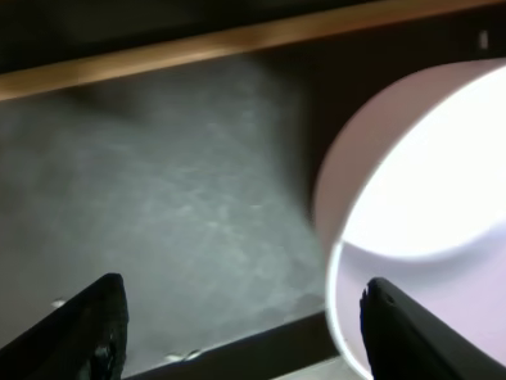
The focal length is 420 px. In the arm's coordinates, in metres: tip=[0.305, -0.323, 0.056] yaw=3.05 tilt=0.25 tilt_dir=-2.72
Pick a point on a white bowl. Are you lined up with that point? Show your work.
White bowl: pixel (483, 199)
Where the gripper would land: (207, 189)
Offset right in the picture ≈ 0.114 m
Offset up in the picture ≈ -0.012 m
Picture right, in the arm's axes = (cos(yaw), sin(yaw)) = (cos(3.05), sin(3.05)) = (-0.996, 0.091)
Picture up, in the arm's axes = (-sin(yaw), cos(yaw)) = (-0.091, -0.996)
Move = offset right * picture right + offset up * picture up = 0.114 * (-0.996, 0.091) + (-0.012) * (-0.091, -0.996) = (-0.112, 0.022) m
Goal = tip + move = (0.305, -0.323) + (-0.112, 0.022) = (0.193, -0.301) m
Length of the move = sqrt((-0.112)^2 + 0.022^2) = 0.114 m
Lined up (within 0.02 m)? 0.114 >= 0.02, so no
